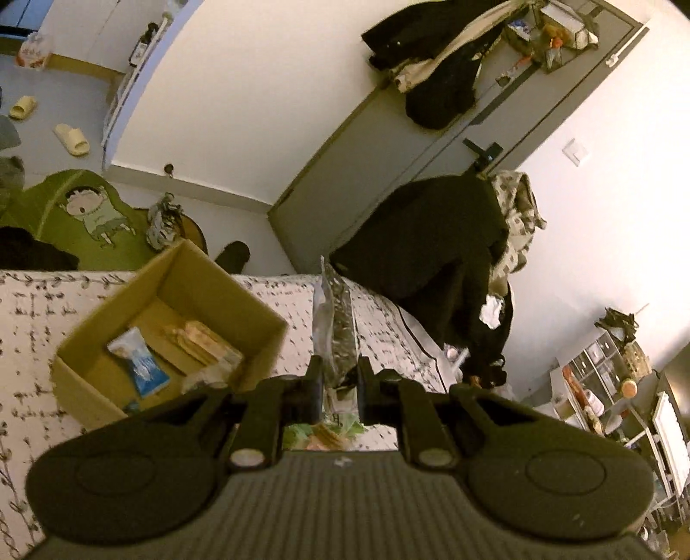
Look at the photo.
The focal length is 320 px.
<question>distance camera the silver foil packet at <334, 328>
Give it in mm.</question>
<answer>138 mm</answer>
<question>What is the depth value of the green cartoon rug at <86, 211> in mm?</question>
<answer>787 mm</answer>
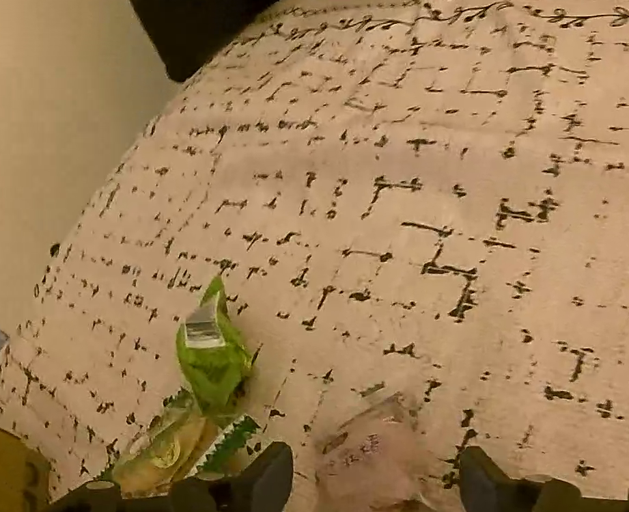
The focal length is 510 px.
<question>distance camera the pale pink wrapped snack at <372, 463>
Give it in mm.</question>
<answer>148 mm</answer>
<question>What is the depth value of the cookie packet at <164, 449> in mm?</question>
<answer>182 mm</answer>
